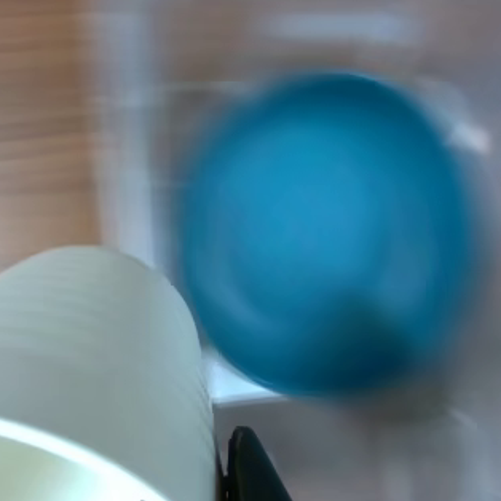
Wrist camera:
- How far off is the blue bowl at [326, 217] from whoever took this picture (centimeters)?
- 37.2 cm
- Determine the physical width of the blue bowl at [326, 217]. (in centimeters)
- 20.8 cm
